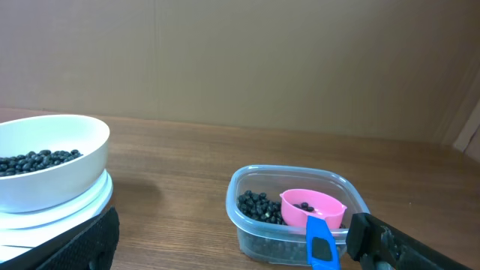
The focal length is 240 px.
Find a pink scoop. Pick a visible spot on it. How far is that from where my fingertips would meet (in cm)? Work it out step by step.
Where the fingertips would meet: at (236, 223), depth: about 9.5 cm
Pink scoop: at (332, 217), depth: about 26.1 cm
Ahead = object depth - fingertip depth = 26.1 - 9.5 = 16.6 cm
Right of the fingertips: about 10.3 cm
Down from the fingertips: about 5.5 cm
Distance = sqrt(ahead^2 + right^2 + down^2) = sqrt(16.6^2 + 10.3^2 + 5.5^2) = 20.3 cm
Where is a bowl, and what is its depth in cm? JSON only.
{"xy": [35, 190], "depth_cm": 25.2}
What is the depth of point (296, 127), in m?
0.635
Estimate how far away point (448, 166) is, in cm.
53.2
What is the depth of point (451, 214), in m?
0.388
